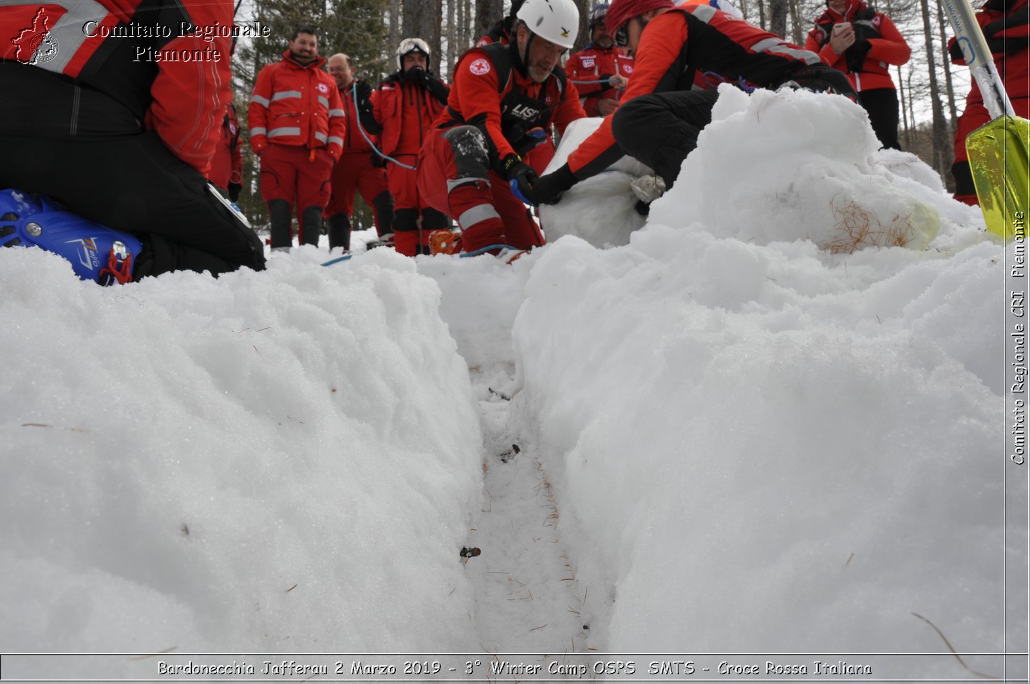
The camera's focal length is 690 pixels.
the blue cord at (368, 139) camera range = 4211 mm
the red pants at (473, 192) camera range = 2849 mm
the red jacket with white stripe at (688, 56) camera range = 2374 mm
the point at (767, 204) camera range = 1573 mm
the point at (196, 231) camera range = 1928 mm
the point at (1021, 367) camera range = 924 mm
